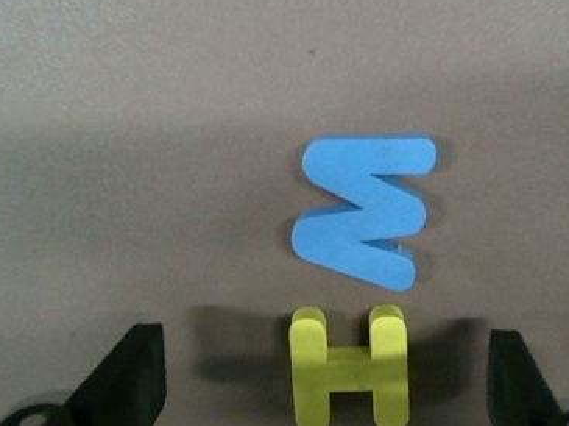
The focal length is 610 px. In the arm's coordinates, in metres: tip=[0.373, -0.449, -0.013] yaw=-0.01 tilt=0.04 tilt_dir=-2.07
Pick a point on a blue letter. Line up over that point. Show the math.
Blue letter: at (340, 237)
Going straight down, the gripper lands at: (327, 363)
Offset right in the picture ≈ 0.006 m
Offset up in the picture ≈ 0.039 m
Picture right, in the arm's axes = (cos(yaw), sin(yaw)) = (cos(-0.01), sin(-0.01)) = (1.000, -0.010)
Picture up, in the arm's axes = (-sin(yaw), cos(yaw)) = (0.010, 1.000)
Move = offset right × picture right + offset up × picture up = 0.006 × (1.000, -0.010) + 0.039 × (0.010, 1.000) = (0.006, 0.039) m
New position = tip + move = (0.373, -0.449) + (0.006, 0.039) = (0.379, -0.410) m
Distance to move = √(0.006² + 0.039²) = 0.039 m
Lined up already (within 0.02 m)? 0.039 ≥ 0.02, so no
